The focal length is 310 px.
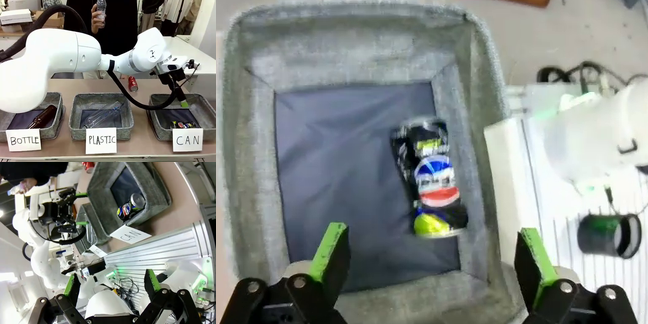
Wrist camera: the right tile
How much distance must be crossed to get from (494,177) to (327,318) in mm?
205

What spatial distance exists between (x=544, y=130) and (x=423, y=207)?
0.335m

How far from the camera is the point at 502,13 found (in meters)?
1.313

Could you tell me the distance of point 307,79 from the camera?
0.901ft

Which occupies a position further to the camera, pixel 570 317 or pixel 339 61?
pixel 339 61

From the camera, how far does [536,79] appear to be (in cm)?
129.7

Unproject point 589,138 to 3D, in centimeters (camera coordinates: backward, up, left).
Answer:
(-41.5, 3.3, -23.5)

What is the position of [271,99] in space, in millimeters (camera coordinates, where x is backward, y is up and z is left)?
(-262, 60, 154)

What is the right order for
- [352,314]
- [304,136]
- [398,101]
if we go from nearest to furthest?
1. [352,314]
2. [304,136]
3. [398,101]

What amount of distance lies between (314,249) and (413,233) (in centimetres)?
9.5

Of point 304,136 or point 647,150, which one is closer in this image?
point 304,136

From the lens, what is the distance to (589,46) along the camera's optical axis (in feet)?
4.710

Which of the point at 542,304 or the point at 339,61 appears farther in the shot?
the point at 339,61

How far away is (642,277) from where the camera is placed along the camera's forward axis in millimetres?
543

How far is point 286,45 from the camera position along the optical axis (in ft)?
0.801

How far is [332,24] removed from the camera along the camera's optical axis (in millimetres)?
234

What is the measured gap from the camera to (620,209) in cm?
54.3

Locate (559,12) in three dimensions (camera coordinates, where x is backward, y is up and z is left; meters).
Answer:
(-1.423, 0.801, -0.699)

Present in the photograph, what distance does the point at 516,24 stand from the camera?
132.5 cm

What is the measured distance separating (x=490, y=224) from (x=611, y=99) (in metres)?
0.265

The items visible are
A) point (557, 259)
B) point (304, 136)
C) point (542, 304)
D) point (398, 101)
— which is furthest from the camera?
point (557, 259)

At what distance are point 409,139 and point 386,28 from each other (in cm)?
10.6

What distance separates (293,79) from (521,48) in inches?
49.40
